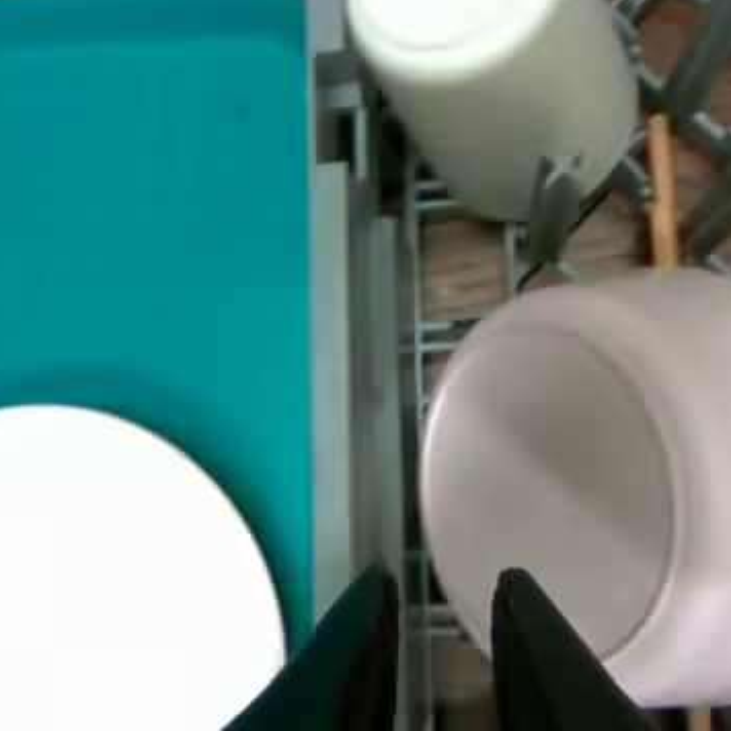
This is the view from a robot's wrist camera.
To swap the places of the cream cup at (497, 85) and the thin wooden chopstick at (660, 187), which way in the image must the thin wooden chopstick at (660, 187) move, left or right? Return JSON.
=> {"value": "left"}
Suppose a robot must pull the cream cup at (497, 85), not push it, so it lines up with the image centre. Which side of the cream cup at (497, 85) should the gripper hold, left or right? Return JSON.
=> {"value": "left"}
